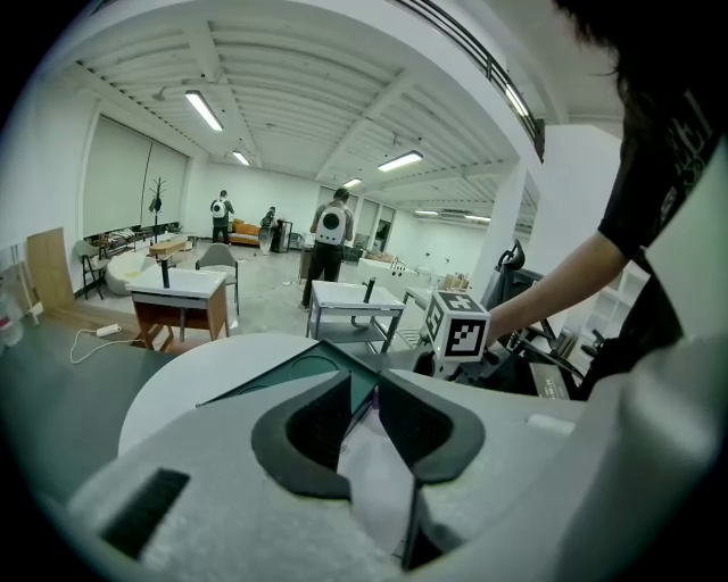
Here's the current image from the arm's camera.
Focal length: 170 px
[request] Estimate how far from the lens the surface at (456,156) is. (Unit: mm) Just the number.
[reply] 2222
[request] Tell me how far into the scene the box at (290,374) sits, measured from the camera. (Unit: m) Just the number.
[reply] 0.244
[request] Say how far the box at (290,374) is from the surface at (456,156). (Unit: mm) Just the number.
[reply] 3440
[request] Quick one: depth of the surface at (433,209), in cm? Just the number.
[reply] 473.4
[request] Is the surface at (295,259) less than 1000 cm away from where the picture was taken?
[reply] yes
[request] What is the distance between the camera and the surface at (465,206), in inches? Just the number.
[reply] 159.4
